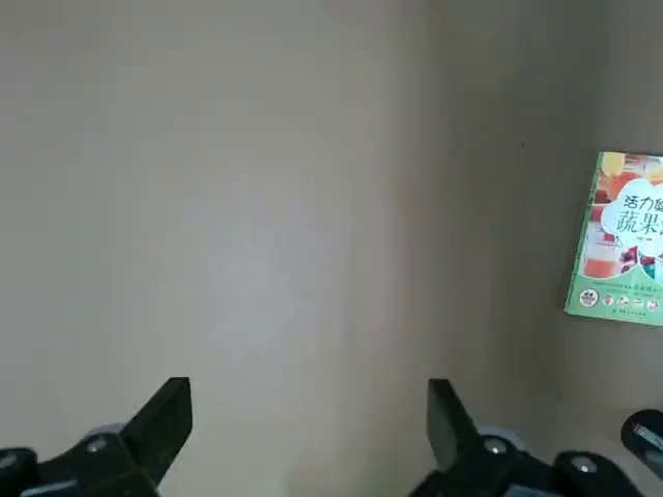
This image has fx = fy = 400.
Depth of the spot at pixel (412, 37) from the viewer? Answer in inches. Approximately 21.7 in.
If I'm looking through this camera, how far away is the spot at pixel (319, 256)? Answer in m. The spot at pixel (319, 256) sits about 0.608 m away.
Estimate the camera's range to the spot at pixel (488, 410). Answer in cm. It's 64.6 cm away.
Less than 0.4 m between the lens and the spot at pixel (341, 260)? No.
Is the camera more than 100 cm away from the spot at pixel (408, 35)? No.
